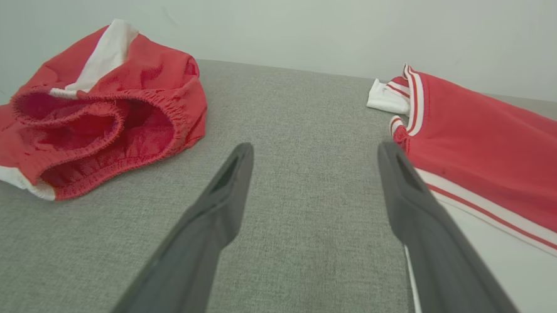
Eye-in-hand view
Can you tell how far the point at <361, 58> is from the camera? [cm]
61 cm from the camera.

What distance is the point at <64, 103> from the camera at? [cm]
Roughly 26 cm from the viewpoint.

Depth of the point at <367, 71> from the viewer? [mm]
It's about 616 mm away.

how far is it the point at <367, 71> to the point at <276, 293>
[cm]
Close to 53 cm.

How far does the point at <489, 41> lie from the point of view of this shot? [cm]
That's 55 cm.

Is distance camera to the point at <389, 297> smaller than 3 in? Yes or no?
no

